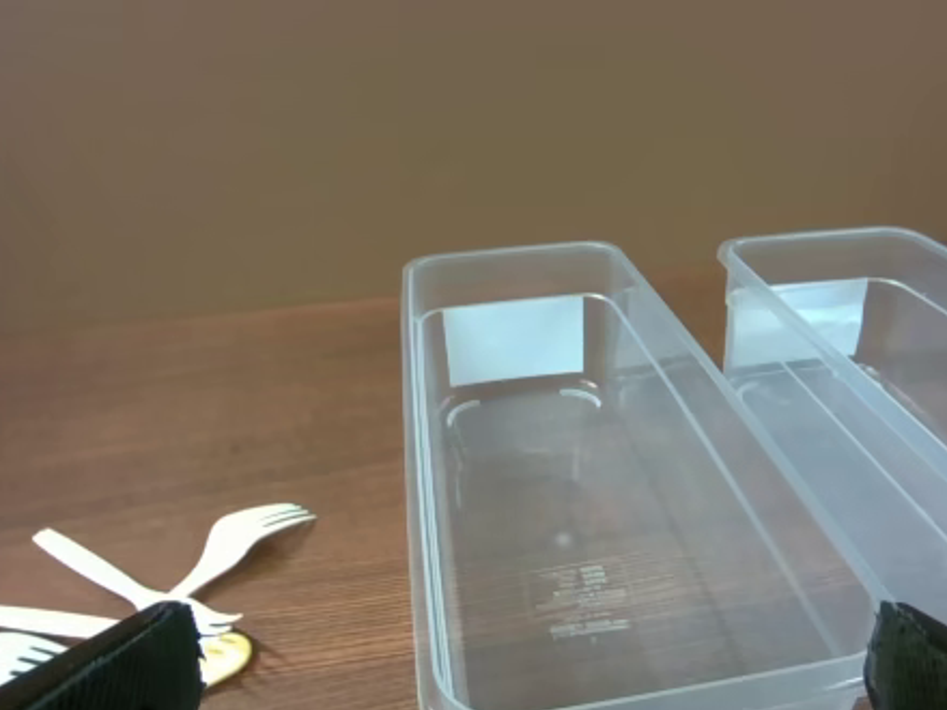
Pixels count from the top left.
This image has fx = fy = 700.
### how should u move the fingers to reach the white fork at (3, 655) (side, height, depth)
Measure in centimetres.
22.3 left, then 15.5 down, then 13.9 forward

